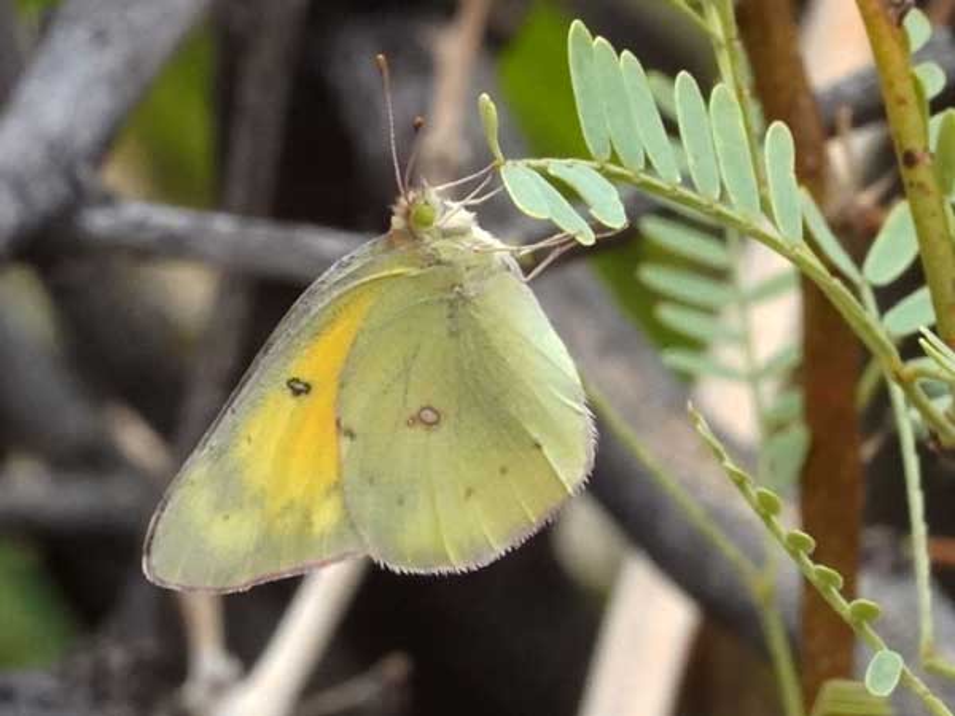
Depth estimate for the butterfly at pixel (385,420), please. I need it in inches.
8.2 in.
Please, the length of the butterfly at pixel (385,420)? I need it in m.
0.034 m.
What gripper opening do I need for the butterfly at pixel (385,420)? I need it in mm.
23 mm.
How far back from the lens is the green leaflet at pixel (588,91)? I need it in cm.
16.2 cm.
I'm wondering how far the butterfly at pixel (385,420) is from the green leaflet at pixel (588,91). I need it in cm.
5.2 cm.
